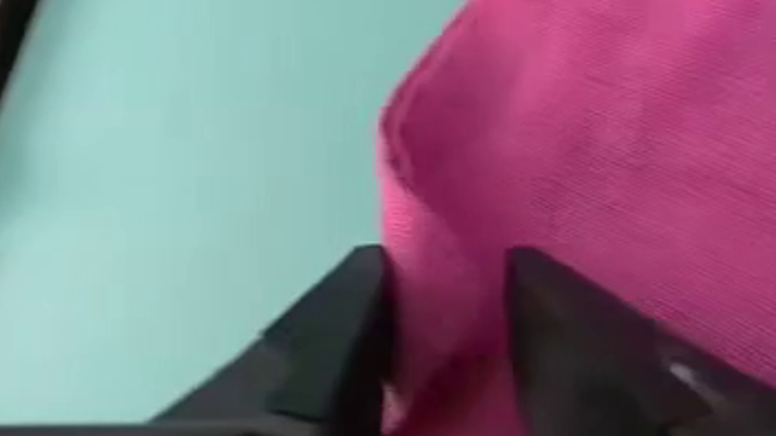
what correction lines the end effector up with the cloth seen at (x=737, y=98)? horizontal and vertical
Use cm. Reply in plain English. Correction is 5.1 cm right and 2.4 cm up.
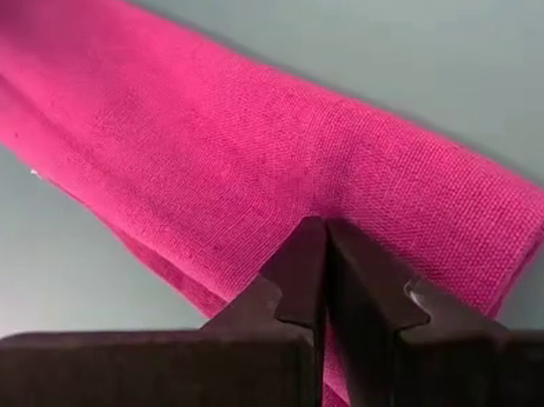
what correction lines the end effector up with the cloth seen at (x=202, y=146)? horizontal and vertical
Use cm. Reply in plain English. Correction is 3.4 cm left and 1.6 cm up.
